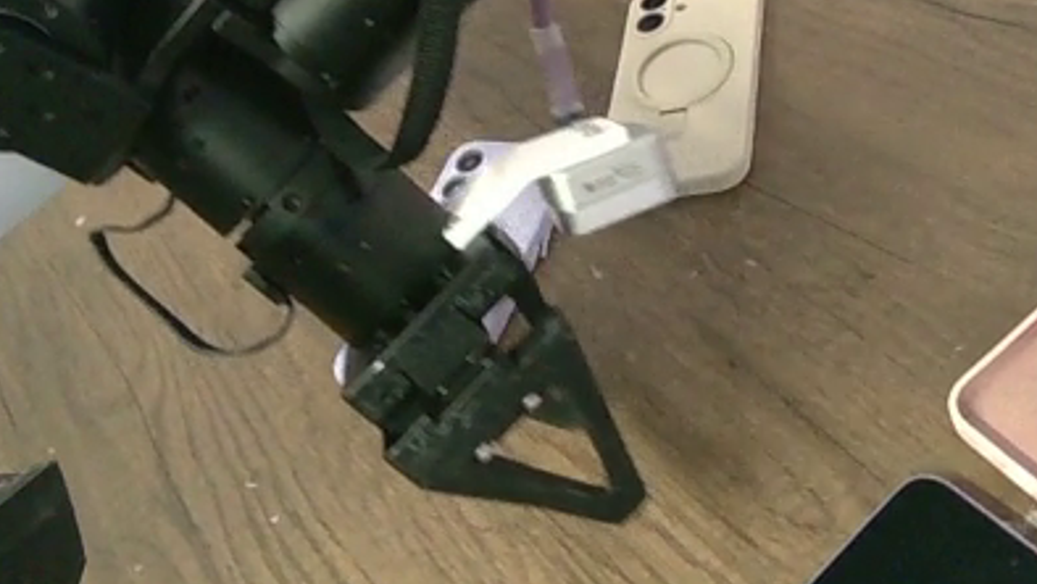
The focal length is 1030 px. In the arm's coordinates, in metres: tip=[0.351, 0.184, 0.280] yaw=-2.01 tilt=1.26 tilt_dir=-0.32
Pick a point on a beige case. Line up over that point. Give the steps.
Beige case: at (682, 72)
Spot straight below the gripper: below the image
Gap right in the image ≈ -0.034 m
Gap up in the image ≈ 0.373 m
Image right, in the arm's axes = (cos(yaw), sin(yaw)) = (cos(-2.01), sin(-2.01)) = (-0.425, -0.905)
Image up, in the arm's axes = (-sin(yaw), cos(yaw)) = (0.905, -0.425)
Move = gap right × image right + gap up × image up = -0.034 × (-0.425, -0.905) + 0.373 × (0.905, -0.425) = (0.352, -0.128) m
Target = tip + move = (0.351, 0.184) + (0.352, -0.128) = (0.703, 0.056) m
Distance to move = √(0.352² + (-0.128)²) = 0.375 m
Lined up already (within 0.02 m)? 0.375 ≥ 0.02, so no
